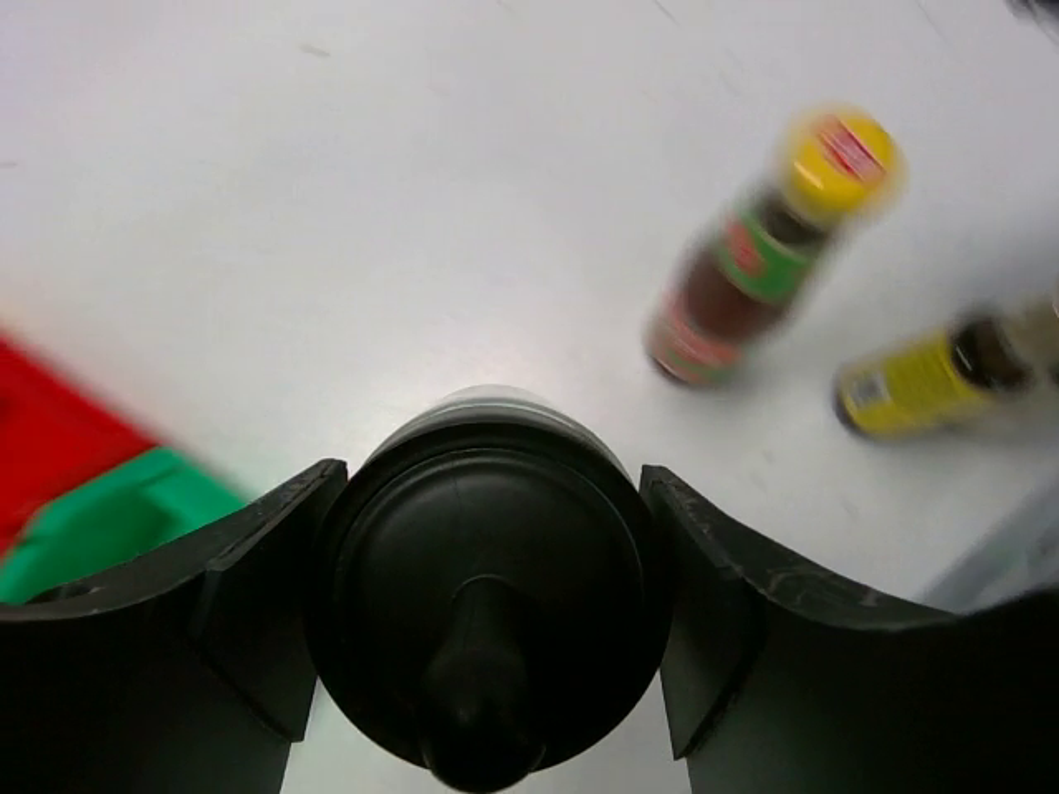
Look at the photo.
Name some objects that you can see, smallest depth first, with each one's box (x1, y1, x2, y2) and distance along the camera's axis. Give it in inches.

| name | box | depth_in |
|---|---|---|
| sauce bottle with yellow cap | [647, 108, 902, 385] | 7.4 |
| yellow label bottle | [834, 316, 1033, 438] | 10.6 |
| green plastic bin | [0, 448, 247, 604] | 12.6 |
| red plastic bin | [0, 339, 156, 556] | 13.9 |

